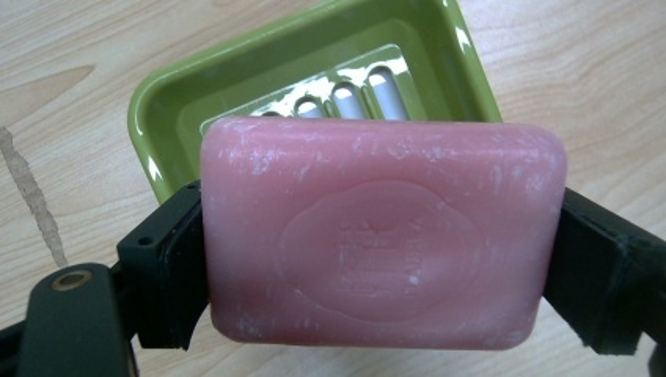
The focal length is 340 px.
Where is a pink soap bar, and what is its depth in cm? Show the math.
Pixel: (380, 222)
Opposite edges: (204, 228), (552, 239)
Apparent size = sqrt((552 - 204)^2 + (239 - 228)^2) = 348 px
True size: about 7.7 cm
Distance from the camera = focal length * true size / apparent size = 340 * 7.7 / 348 = 7.5 cm
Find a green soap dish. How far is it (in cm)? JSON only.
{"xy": [373, 58], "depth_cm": 14.8}
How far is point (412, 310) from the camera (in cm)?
7.6
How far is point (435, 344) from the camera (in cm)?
7.9
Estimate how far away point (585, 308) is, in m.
0.071
